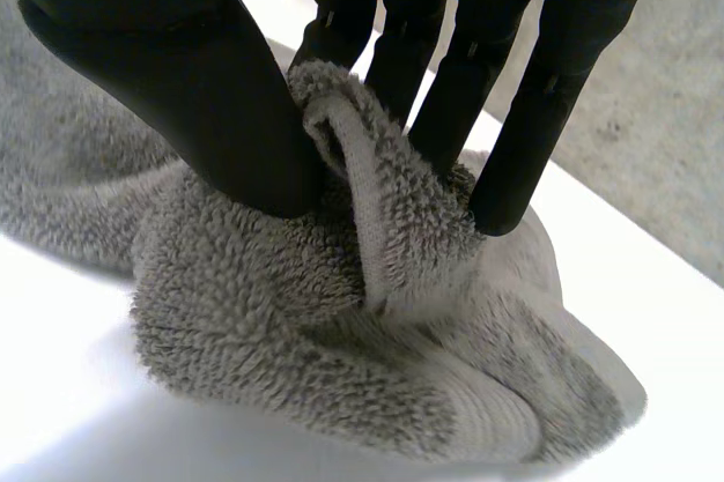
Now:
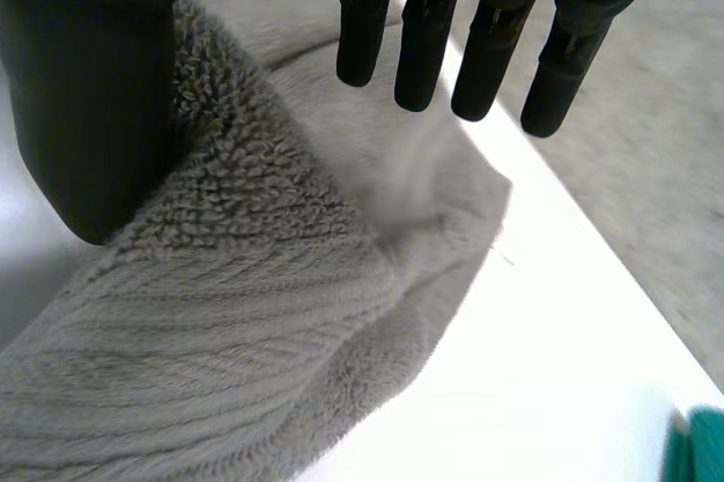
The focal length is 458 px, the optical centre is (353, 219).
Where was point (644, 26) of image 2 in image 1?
[656, 58]
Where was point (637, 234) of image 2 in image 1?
[714, 248]
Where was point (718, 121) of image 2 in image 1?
out of view
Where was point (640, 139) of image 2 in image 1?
[685, 157]
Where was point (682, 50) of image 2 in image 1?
[700, 70]
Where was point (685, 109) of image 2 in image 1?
[722, 120]
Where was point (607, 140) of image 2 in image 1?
[653, 165]
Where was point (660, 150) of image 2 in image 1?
[710, 163]
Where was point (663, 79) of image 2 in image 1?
[690, 99]
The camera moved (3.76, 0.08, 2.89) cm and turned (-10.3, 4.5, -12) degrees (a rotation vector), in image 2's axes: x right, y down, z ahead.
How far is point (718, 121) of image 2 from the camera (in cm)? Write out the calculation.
Match in image 1: out of view, so can't triangulate
Estimated depth: about 46.0 cm
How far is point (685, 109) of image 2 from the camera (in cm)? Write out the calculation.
Match in image 1: (722, 120)
Lens distortion: small
Without the rotation = (722, 120) rotated by (10.3, -4.5, 12) degrees = (700, 115)
Disparity in x = 700 - 685 = 15 px
Pixels from centre = 700 - 353 = 347 px
Depth = (focal length * move right - pixels from centre * move ahead) / disparity = (458 * 3.76 - 347 * 2.89) / 15 = (1722.08 - 1002.83) / 15 = 719.25 / 15 = 48.0 cm
